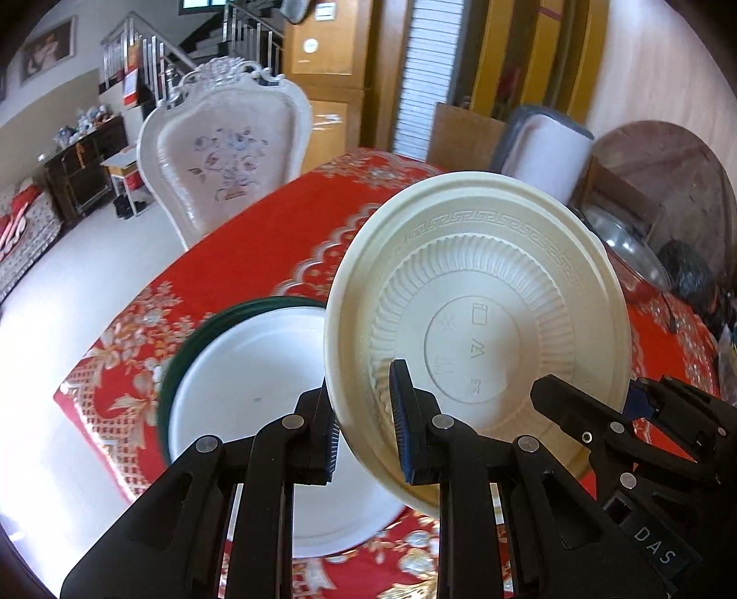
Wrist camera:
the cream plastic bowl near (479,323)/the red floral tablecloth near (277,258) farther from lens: The red floral tablecloth.
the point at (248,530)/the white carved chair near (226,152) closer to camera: The point at (248,530).
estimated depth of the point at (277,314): 184 millimeters.
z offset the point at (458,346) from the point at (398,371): 32 millimeters.
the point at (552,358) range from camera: 133 millimeters.
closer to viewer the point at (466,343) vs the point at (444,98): The point at (466,343).
